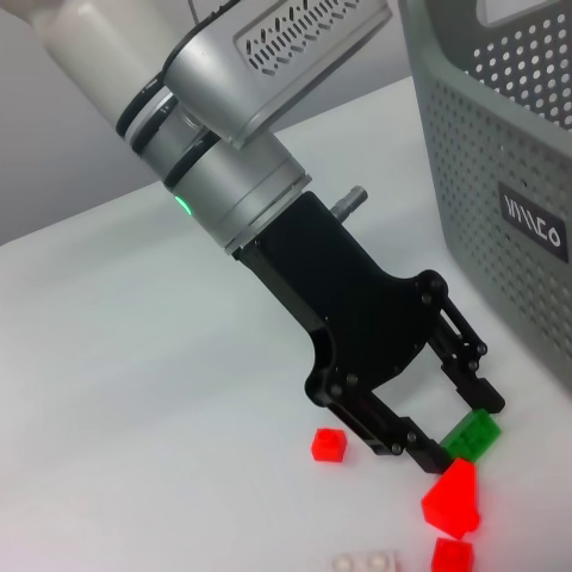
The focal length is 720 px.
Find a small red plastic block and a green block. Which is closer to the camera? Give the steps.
Small red plastic block: at (449, 505), depth ≈ 33.4 cm
Green block: at (476, 431), depth ≈ 36.7 cm
Depths: 33.4 < 36.7
Closer to the camera: small red plastic block
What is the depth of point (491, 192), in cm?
36.7
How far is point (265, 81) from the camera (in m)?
0.277
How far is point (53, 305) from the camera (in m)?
0.618
